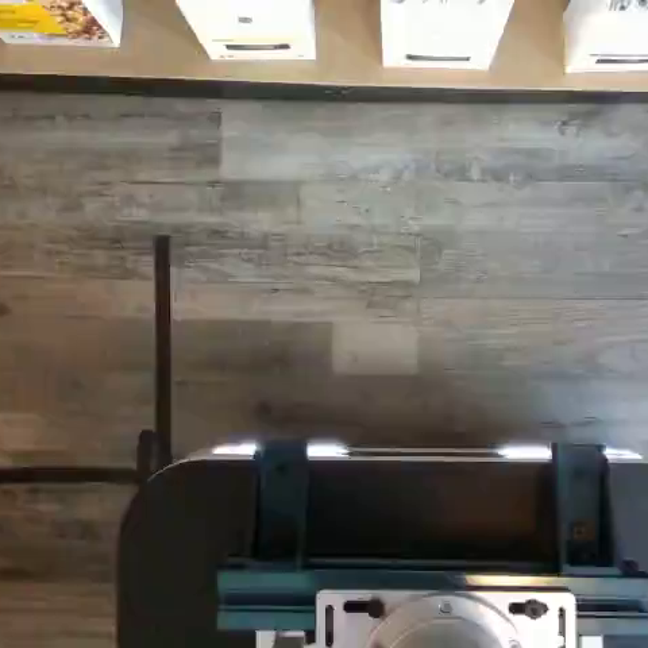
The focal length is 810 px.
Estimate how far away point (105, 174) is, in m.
1.01
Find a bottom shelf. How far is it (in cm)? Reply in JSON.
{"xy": [343, 65], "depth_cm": 93.1}
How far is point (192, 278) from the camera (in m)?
1.00
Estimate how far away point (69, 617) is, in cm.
100.6
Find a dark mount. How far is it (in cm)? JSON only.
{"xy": [282, 506], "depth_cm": 66.0}
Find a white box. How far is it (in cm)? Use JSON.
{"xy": [251, 27], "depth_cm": 83.6}
